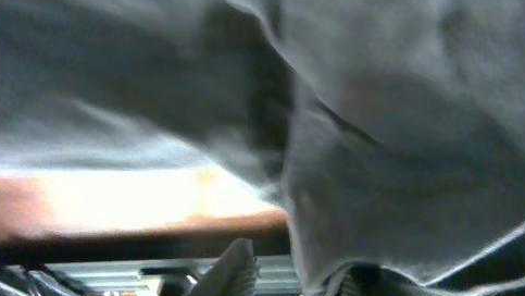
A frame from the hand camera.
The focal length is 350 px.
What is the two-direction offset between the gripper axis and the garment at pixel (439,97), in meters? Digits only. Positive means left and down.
(-0.057, -0.025)

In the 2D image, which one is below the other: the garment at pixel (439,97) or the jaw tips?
the jaw tips

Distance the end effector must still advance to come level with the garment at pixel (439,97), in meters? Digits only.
0.060

